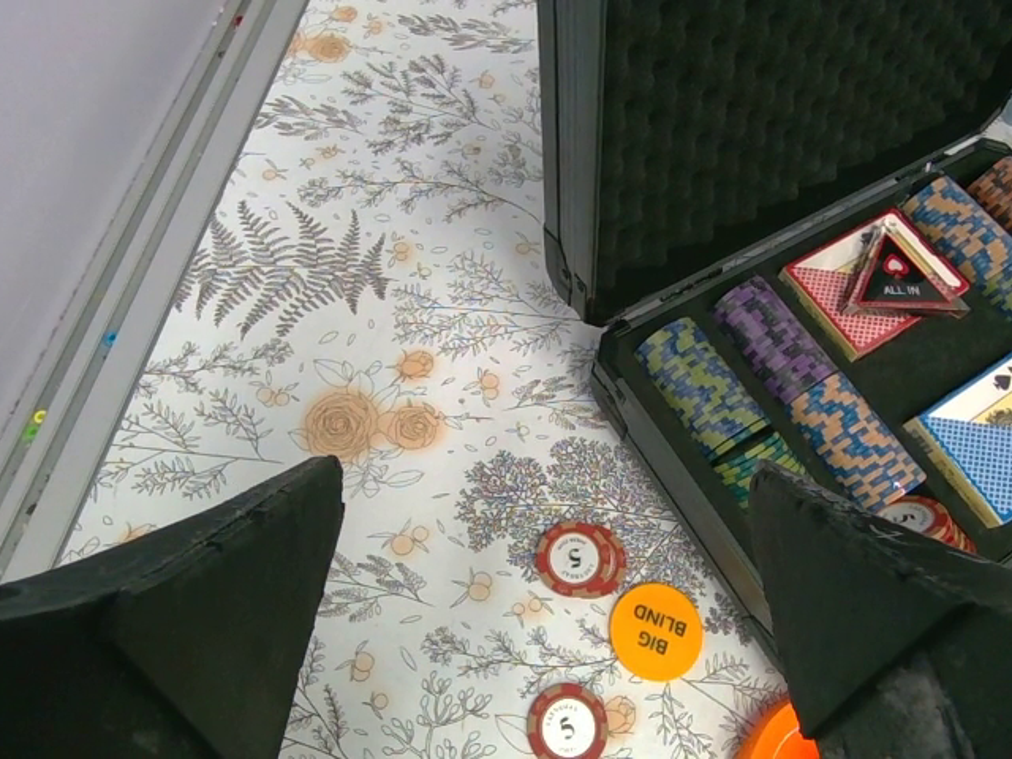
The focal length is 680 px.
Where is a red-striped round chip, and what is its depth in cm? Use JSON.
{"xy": [568, 718], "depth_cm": 33.4}
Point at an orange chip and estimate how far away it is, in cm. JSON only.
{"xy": [777, 731], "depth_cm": 33.0}
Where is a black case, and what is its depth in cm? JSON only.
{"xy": [755, 119], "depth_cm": 34.6}
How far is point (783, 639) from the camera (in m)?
0.124
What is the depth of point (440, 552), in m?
0.363
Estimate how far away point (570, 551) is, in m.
0.365
